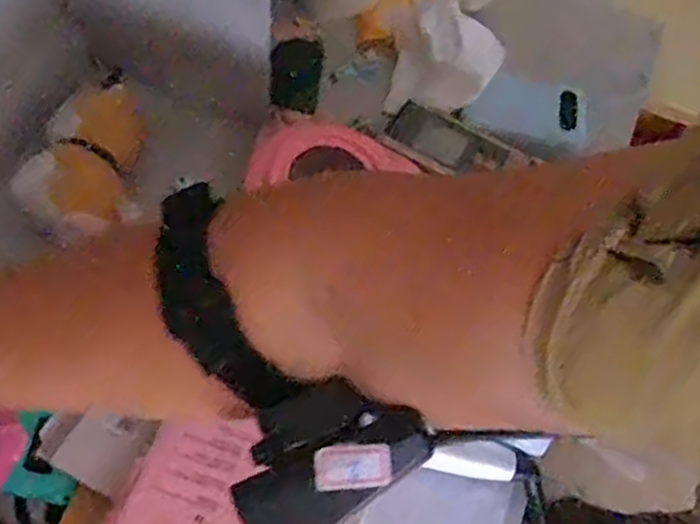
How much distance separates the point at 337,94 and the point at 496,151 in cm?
16.8

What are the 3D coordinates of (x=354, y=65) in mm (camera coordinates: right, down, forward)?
(4, -185, 670)

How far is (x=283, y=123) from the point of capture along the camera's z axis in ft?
2.002

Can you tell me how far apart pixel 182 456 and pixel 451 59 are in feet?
1.292

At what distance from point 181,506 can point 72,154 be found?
288 mm

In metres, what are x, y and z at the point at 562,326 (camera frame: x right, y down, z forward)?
(0.054, 0.016, 0.189)

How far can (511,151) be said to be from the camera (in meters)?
0.596

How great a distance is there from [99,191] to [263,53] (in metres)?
0.170

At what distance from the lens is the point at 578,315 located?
0.186 meters

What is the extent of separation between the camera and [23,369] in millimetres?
485

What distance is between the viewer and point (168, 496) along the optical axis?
1.338 ft

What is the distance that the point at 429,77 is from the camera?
627 millimetres

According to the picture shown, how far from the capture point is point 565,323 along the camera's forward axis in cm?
18.8

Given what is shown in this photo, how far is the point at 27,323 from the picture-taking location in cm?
49.5

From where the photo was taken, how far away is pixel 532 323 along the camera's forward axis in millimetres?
196

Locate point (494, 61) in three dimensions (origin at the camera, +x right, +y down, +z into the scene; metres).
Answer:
(0.122, -0.171, 0.617)

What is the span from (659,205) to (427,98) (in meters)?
0.476

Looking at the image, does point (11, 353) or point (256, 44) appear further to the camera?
point (256, 44)
